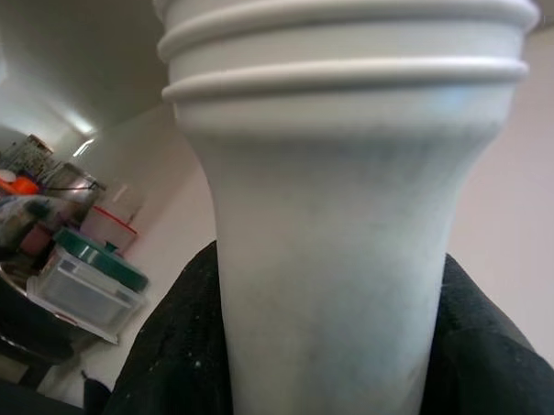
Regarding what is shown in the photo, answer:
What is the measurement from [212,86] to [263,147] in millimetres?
13

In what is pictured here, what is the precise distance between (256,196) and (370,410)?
0.126ft

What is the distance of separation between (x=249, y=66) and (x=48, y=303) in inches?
36.99

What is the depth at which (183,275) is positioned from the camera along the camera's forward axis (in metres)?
0.073

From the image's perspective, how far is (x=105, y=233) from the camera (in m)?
1.056

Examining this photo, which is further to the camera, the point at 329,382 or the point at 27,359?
the point at 27,359

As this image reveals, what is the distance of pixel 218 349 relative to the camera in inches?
2.47

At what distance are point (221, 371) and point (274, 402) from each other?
10mm

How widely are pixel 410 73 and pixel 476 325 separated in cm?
4.1

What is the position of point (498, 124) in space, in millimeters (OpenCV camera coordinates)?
(37, -14, 61)

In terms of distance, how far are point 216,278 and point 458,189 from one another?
4.6cm

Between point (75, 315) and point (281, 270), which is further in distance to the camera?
point (75, 315)

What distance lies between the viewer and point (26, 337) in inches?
32.27

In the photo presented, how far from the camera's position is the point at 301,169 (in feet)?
0.197

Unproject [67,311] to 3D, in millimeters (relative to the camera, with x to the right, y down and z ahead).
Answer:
(-477, 236, 837)

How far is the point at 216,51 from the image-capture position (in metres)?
0.061

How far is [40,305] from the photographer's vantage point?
0.804 meters

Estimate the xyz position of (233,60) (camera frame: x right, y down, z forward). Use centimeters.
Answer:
(-0.7, -2.4, 6.0)

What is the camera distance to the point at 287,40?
56mm

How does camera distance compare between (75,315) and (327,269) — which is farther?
(75,315)

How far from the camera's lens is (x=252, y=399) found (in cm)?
6.2
